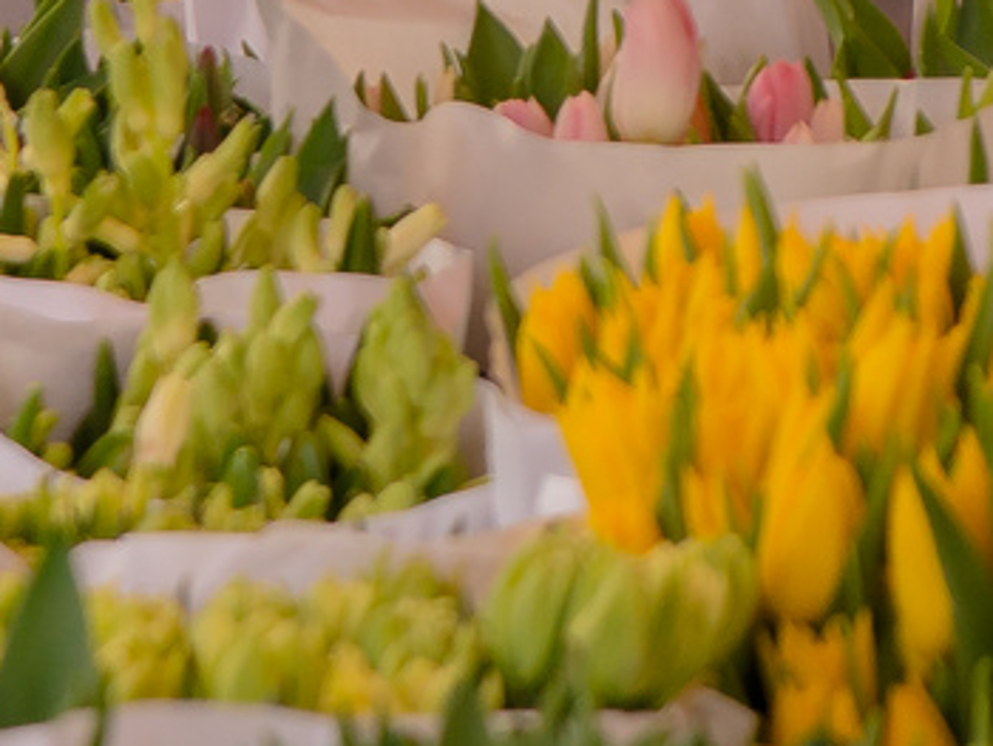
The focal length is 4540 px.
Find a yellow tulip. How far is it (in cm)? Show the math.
Position in the image: (807, 517)
Edges: (801, 619), (810, 409)
Apparent size = √((810 − 801)² + (619 − 409)²) = 210 px
Physical size ≈ 6.3 cm
Distance from the camera = focal length × physical size ÷ apparent size = 4540 × 6.3 ÷ 210 = 136.2 cm
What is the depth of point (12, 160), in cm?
152.3
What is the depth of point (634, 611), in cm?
135.1
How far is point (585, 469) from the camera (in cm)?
139.4
